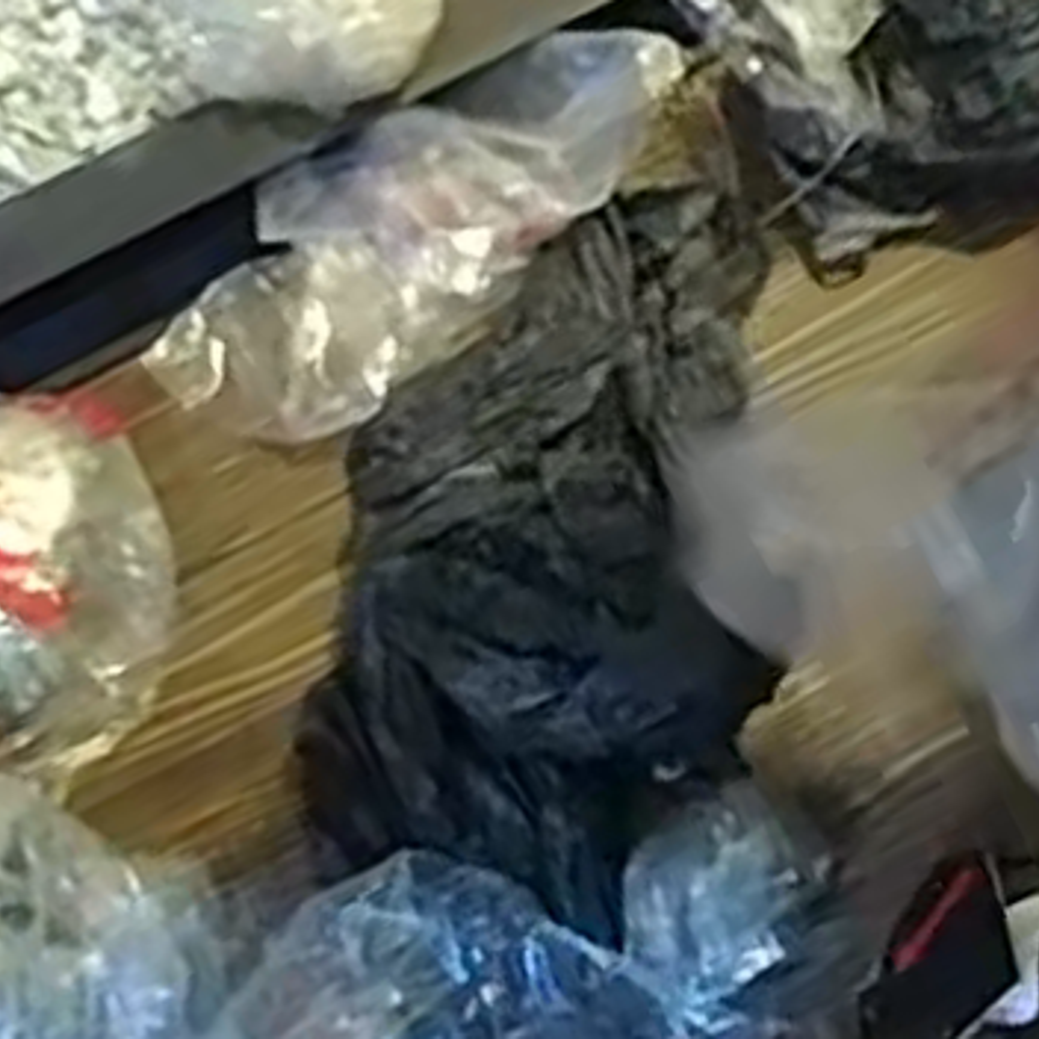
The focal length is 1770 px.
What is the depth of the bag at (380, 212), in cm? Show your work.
Endpoints: (179, 403), (670, 38)
True size: about 30.0 cm
Size in the image = sqrt((670 - 179)^2 + (403 - 38)^2) = 612 px
Depth = focal length * true size / size in the image = 1770 * 30.0 / 612 = 86.8 cm
